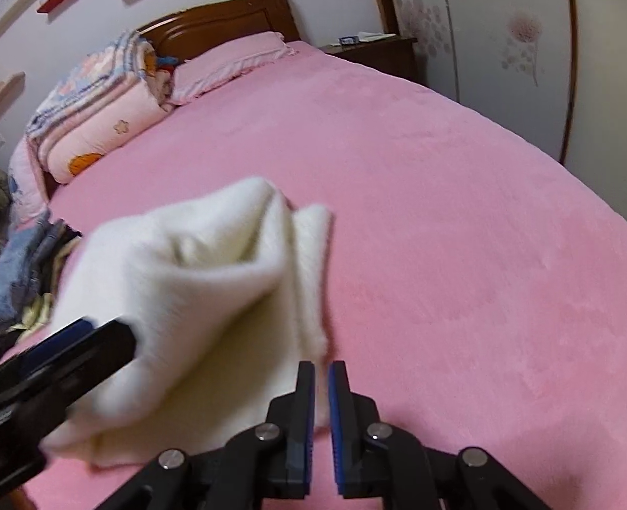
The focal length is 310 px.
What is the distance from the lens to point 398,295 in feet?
0.76

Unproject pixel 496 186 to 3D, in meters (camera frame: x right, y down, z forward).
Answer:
(0.199, -0.081, 0.294)

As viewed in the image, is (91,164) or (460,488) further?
(91,164)

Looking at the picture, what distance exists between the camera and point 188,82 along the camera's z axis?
1.24 m

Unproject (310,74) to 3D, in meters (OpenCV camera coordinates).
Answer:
(-0.013, -0.585, 0.879)

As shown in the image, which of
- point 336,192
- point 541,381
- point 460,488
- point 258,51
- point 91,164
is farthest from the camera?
point 258,51

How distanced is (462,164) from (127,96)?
1.27 m

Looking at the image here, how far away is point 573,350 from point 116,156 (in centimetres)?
132.9

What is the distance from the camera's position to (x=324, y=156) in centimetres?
43.3

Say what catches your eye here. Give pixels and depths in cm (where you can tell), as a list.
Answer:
- pink pillow [233, 62]: 121.8 cm
- garment [198, 305]

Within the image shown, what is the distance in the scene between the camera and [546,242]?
0.733 ft

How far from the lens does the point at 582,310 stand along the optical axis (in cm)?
16.9

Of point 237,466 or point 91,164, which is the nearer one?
point 237,466

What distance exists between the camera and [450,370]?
0.580 ft

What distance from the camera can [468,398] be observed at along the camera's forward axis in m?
0.16

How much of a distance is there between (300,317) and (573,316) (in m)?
0.21

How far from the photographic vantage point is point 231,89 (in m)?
1.07

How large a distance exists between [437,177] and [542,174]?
5.62 inches
